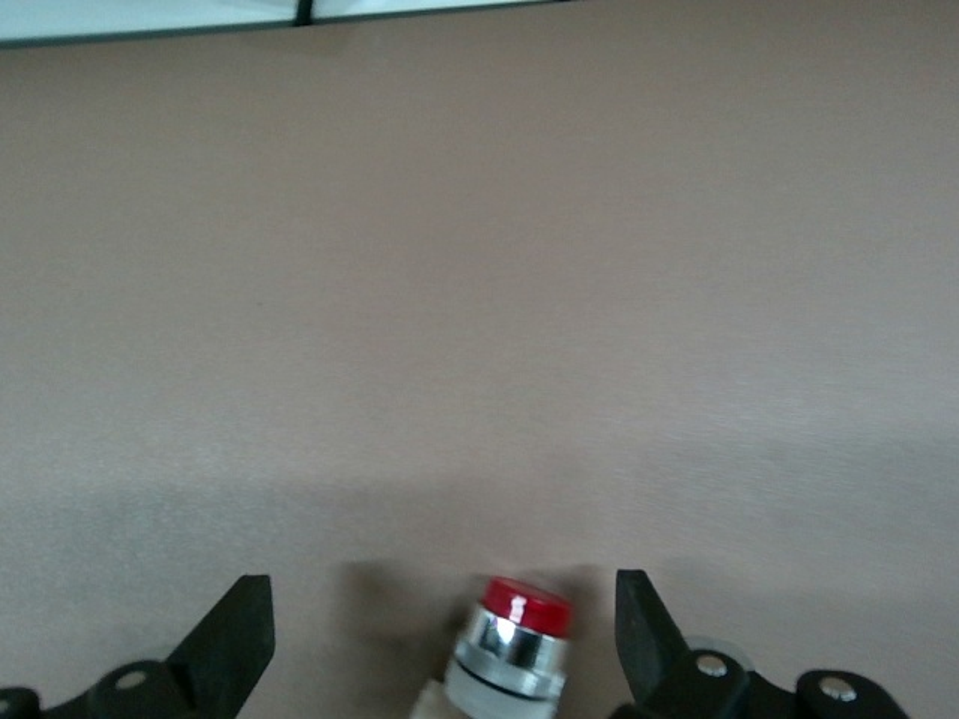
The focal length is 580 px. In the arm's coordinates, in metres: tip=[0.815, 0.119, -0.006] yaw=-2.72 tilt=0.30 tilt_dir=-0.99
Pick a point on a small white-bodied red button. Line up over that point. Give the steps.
Small white-bodied red button: pixel (511, 650)
Spot straight below the gripper: (448, 584)
Gap right in the image ≈ 0.018 m
Gap up in the image ≈ -0.014 m
Image right, in the arm's axes = (cos(yaw), sin(yaw)) = (cos(-2.72), sin(-2.72)) = (-0.912, -0.409)
Image up, in the arm's axes = (-sin(yaw), cos(yaw)) = (0.409, -0.912)
Move = gap right × image right + gap up × image up = 0.018 × (-0.912, -0.409) + (-0.014) × (0.409, -0.912) = (-0.022, 0.005) m
New position = tip + move = (0.815, 0.119) + (-0.022, 0.005) = (0.793, 0.124) m
Length of the move = √((-0.022)² + 0.005²) = 0.023 m
Lined up already (within 0.02 m)? 0.023 ≥ 0.02, so no
